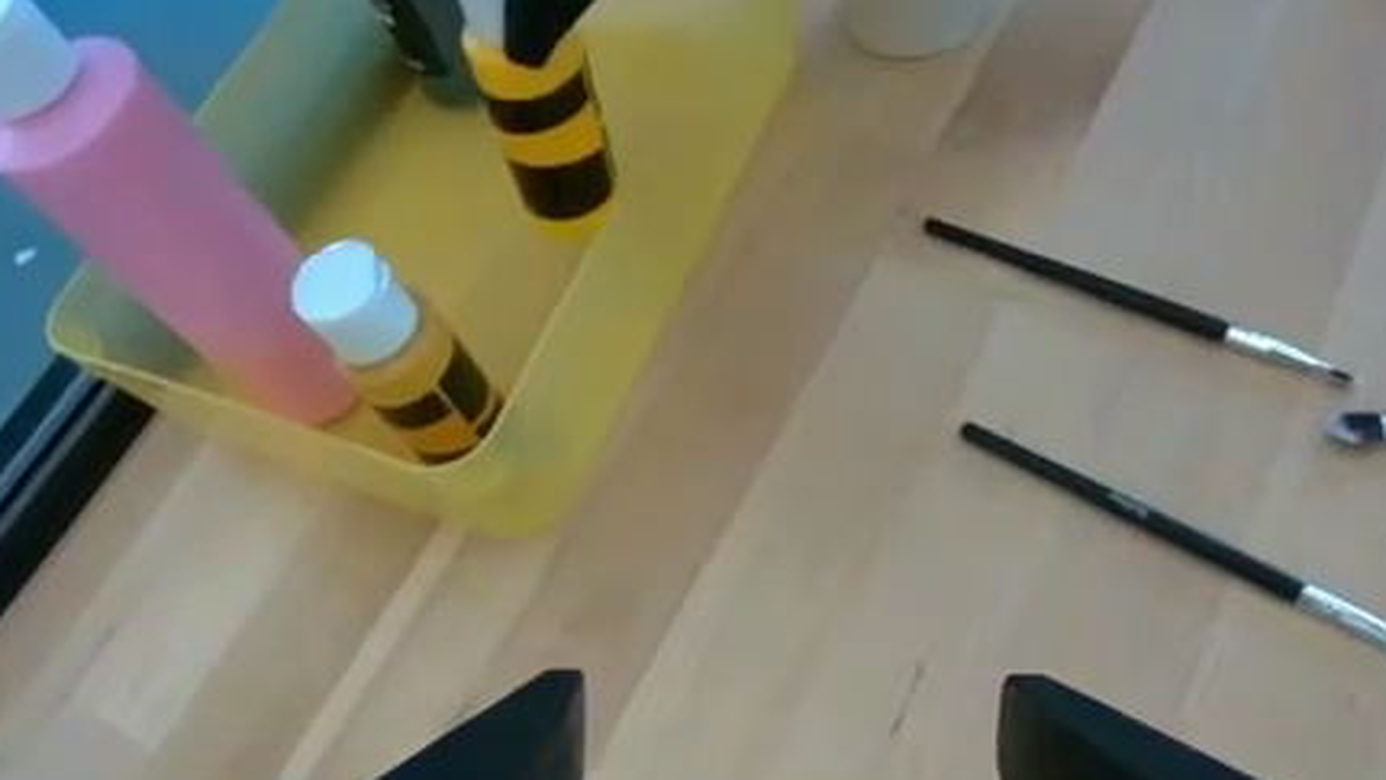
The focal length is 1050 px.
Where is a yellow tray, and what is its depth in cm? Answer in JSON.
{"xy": [372, 165], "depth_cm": 44.5}
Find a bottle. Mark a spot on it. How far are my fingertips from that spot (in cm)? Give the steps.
Where the fingertips would meet: at (789, 718), depth: about 11.0 cm
Bottle: at (85, 133), depth: about 27.3 cm
Forward = object depth - fingertip depth = 27.3 - 11.0 = 16.3 cm
Right of the fingertips: about -17.0 cm
Down from the fingertips: about -12.5 cm
Distance = sqrt(forward^2 + right^2 + down^2) = sqrt(16.3^2 + (-17.0)^2 + (-12.5)^2) = 26.7 cm
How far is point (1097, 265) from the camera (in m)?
0.341
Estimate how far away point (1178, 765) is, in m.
0.082
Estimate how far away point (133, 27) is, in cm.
209.6
